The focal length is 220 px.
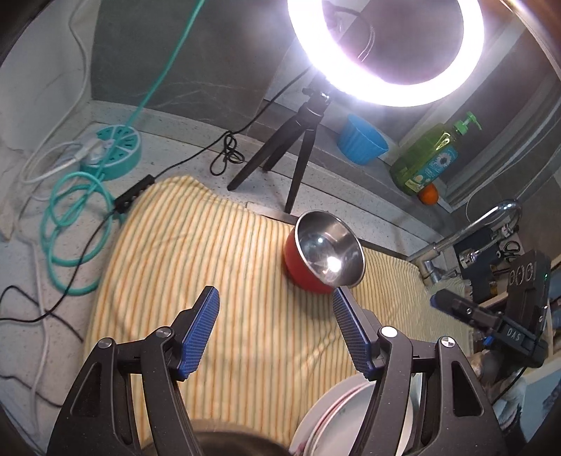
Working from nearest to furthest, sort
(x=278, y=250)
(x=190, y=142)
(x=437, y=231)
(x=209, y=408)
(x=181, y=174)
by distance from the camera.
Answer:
(x=209, y=408)
(x=278, y=250)
(x=181, y=174)
(x=190, y=142)
(x=437, y=231)

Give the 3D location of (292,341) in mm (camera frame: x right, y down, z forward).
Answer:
(18, 125, 230)

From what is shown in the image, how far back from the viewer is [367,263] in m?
0.359

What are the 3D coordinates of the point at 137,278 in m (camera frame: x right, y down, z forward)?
(-0.147, 0.047, 0.191)

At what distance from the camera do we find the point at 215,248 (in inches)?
9.87

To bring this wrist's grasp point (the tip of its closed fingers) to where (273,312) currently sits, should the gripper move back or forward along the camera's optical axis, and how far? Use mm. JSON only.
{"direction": "forward", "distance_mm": 110}

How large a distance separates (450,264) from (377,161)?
47.8 centimetres

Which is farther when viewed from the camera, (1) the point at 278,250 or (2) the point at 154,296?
(1) the point at 278,250

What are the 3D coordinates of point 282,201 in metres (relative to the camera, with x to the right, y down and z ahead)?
(0.009, -0.057, 0.385)

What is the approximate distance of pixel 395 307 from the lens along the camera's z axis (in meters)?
0.334

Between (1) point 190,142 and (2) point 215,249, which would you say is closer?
(2) point 215,249

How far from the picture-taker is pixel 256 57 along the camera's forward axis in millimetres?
239

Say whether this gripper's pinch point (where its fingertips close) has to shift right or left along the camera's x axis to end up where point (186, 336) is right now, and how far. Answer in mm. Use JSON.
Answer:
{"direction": "left", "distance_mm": 35}

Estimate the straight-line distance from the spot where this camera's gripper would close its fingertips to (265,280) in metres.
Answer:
0.130

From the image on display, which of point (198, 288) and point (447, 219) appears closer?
point (198, 288)

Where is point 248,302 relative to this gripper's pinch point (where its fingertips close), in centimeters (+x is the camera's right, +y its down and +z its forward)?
(-3.2, 4.3, 10.4)

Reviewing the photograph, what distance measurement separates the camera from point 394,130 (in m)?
0.453

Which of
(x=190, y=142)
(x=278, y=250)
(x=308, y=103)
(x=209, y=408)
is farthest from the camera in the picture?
(x=190, y=142)

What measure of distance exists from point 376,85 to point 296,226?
197 mm

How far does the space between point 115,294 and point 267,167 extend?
12.85 inches

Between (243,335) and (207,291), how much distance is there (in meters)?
0.133

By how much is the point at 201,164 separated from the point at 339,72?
26.8 centimetres

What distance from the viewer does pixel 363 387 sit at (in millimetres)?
181

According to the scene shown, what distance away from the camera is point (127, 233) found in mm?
201

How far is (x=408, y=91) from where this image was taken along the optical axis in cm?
19.0

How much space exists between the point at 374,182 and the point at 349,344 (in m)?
0.430

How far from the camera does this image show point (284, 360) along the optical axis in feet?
0.702
